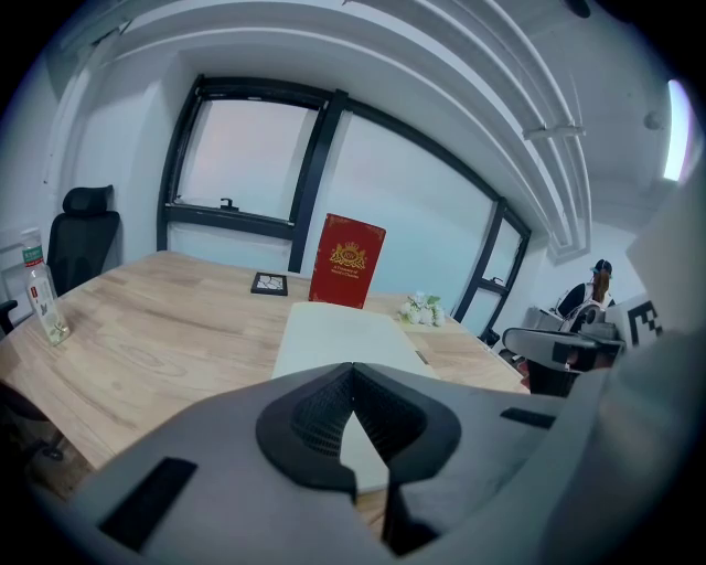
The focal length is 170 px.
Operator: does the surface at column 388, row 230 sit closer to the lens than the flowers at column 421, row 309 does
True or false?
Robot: False
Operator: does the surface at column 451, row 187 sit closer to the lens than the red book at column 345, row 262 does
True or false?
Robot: False
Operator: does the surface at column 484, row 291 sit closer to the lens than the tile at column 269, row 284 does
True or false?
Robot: False
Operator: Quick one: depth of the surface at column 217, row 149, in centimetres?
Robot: Around 65.2 cm
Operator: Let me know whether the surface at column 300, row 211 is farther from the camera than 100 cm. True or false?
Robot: False
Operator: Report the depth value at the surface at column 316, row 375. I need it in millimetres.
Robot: Around 93 mm
